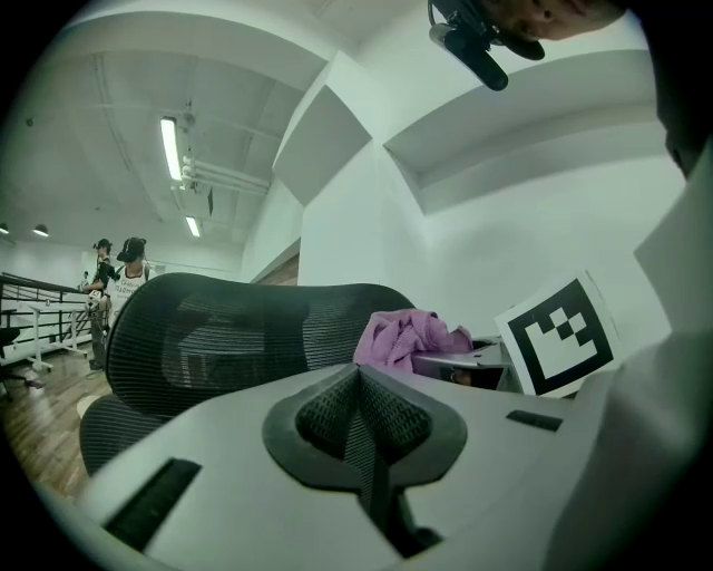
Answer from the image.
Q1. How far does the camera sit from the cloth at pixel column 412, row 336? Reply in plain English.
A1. Approximately 181mm.

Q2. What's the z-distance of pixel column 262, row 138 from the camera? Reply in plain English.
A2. 1581mm from the camera.

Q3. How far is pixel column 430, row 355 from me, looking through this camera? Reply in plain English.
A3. About 163mm.

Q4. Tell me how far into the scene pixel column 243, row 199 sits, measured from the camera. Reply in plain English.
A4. About 2685mm from the camera.

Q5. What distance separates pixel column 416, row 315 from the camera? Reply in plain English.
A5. The camera is 195mm from pixel column 416, row 315.

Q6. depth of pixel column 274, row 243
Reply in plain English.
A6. 1281mm, roughly.

